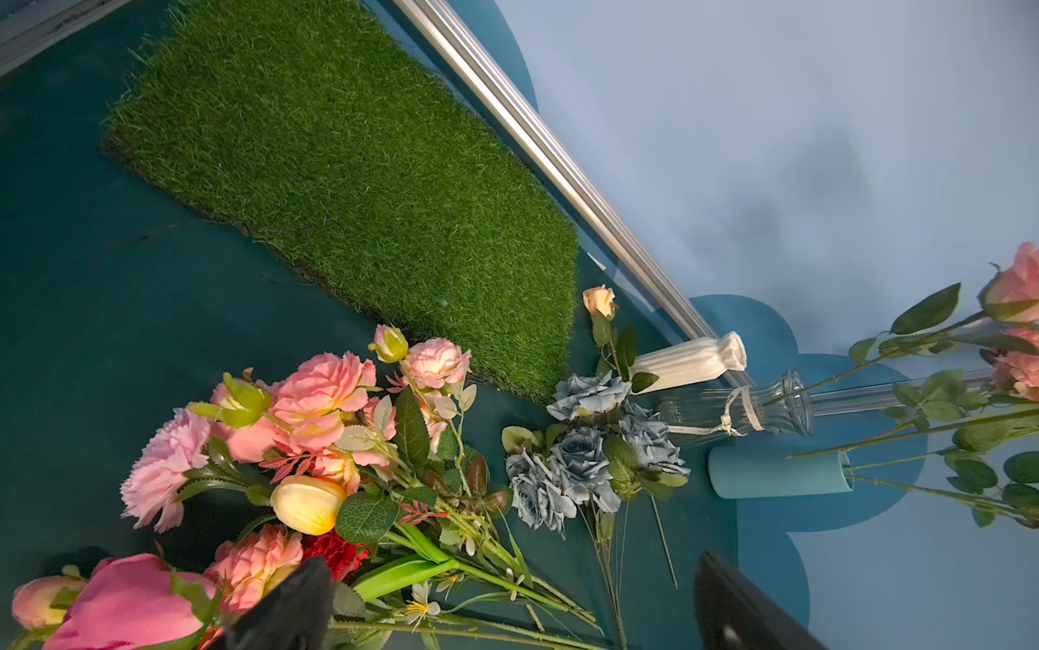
<question>Is the yellow tulip near (308,499)'s width under 2 cm?
a: No
b: Yes</question>
<answer>a: No</answer>
<question>Hey, how wide's the large leaf near (369,511)?
a: 3.4 cm
b: 4.7 cm</question>
<answer>a: 3.4 cm</answer>
<question>Looking at this photo, what's the depth of the red carnation near (330,547)?
a: 9.1 cm
b: 4.6 cm
c: 36.0 cm
d: 18.1 cm</question>
<answer>a: 9.1 cm</answer>
